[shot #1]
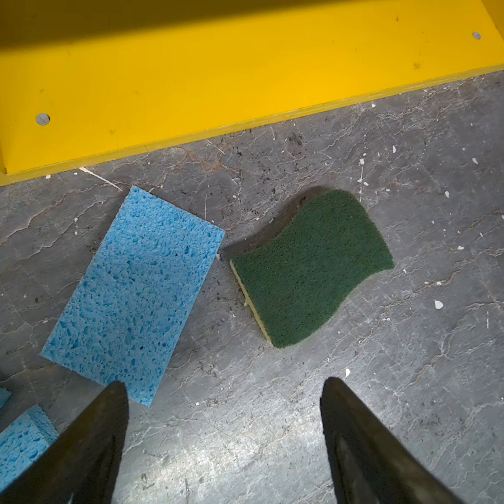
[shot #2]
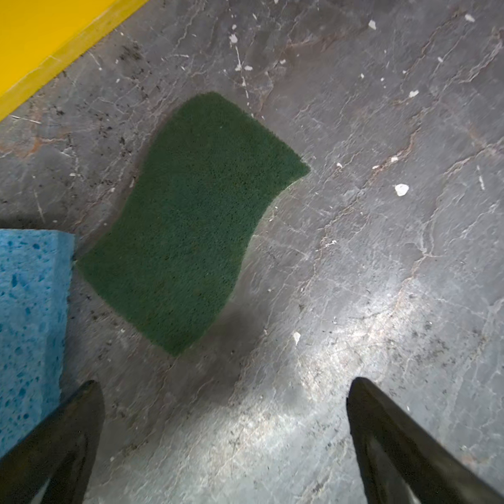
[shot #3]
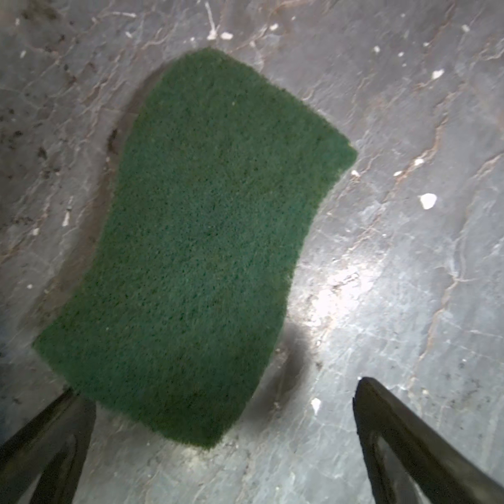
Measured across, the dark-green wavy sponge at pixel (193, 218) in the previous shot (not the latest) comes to 2.5 inches.
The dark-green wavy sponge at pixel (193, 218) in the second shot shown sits 5.4 inches from the camera.
